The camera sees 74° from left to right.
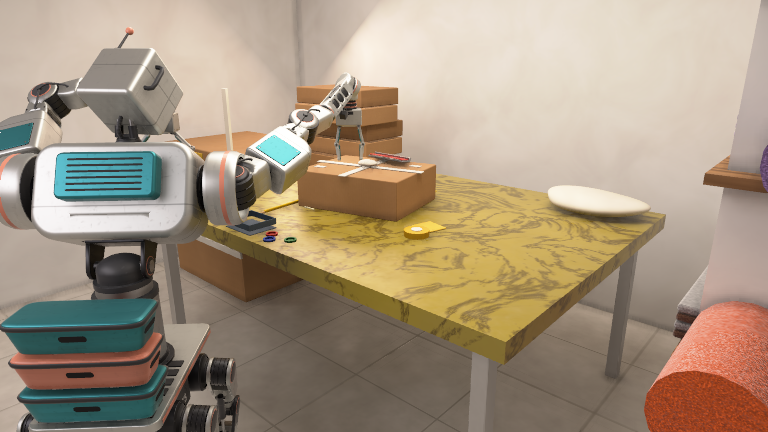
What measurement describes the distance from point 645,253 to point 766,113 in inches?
67.98

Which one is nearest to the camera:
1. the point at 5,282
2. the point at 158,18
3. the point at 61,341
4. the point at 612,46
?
the point at 61,341

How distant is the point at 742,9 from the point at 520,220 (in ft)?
4.36

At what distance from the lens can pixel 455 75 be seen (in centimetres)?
318.5

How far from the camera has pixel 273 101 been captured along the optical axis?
4.02m

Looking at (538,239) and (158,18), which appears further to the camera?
(158,18)

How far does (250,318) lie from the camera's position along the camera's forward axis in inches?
110.83

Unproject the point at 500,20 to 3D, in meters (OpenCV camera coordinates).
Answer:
(0.658, -1.103, 2.907)

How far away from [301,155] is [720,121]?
1.94 m

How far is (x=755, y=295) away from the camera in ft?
3.83

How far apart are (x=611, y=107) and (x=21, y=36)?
3.12 meters

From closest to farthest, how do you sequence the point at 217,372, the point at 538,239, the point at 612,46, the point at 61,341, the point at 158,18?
the point at 61,341, the point at 217,372, the point at 538,239, the point at 612,46, the point at 158,18

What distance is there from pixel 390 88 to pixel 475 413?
6.239ft

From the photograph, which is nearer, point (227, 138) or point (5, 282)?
point (227, 138)

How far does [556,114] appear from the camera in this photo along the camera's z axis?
2.81 meters

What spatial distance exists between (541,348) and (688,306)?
1.31 m

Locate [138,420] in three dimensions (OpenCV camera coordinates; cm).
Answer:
(-57.6, 48.0, 120.9)

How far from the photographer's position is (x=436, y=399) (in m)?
2.15

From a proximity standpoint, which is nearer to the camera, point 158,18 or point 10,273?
point 10,273

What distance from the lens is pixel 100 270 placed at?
4.289ft

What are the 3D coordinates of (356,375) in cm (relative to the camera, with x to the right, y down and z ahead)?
(-12.3, 71.6, 231.1)

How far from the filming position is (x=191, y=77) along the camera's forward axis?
11.450 feet

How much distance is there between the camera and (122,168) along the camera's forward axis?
1.28 meters
